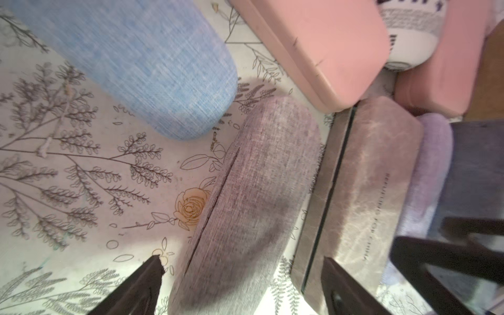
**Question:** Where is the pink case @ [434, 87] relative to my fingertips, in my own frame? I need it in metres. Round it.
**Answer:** Right by 0.17 meters, then up by 0.07 meters, then forward by 0.11 meters

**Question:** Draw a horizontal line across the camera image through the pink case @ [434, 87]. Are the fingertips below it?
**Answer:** Yes

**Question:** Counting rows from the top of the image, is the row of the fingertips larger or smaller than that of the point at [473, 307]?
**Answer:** Smaller

